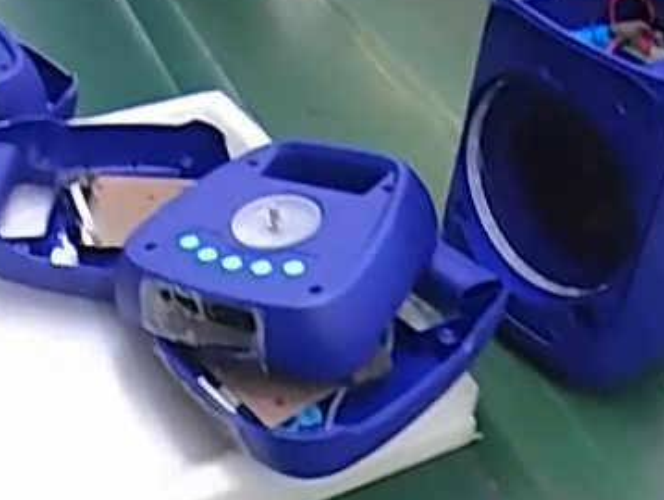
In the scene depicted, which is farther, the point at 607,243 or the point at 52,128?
the point at 52,128

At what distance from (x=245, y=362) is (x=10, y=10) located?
0.74 m

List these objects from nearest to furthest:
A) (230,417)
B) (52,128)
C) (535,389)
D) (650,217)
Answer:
(230,417) < (650,217) < (535,389) < (52,128)

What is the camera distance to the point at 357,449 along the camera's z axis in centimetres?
55.2

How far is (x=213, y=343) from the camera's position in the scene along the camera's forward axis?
1.917 feet

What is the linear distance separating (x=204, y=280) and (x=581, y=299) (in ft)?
0.79

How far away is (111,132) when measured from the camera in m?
0.77

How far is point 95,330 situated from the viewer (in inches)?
25.55

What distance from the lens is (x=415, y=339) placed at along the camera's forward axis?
61.3 cm

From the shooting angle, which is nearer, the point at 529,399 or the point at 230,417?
the point at 230,417

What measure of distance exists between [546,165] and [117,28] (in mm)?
637

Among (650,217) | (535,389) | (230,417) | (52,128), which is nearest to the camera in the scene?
(230,417)

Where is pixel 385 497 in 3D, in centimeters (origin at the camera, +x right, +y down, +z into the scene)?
(2.9, 13.5, 61.1)

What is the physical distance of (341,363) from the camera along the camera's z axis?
1.860 feet

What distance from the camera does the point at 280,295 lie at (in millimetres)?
563

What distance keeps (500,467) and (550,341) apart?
0.09 metres

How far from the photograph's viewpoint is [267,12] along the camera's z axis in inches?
55.76

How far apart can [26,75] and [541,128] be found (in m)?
0.38

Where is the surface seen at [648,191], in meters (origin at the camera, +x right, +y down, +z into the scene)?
(0.177, -0.034, 0.614)

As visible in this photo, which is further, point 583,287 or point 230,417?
point 583,287

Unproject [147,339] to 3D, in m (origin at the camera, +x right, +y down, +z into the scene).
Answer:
(-0.105, 0.051, 0.609)

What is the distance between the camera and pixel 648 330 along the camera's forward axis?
2.224 feet

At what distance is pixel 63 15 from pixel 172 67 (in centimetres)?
13.7
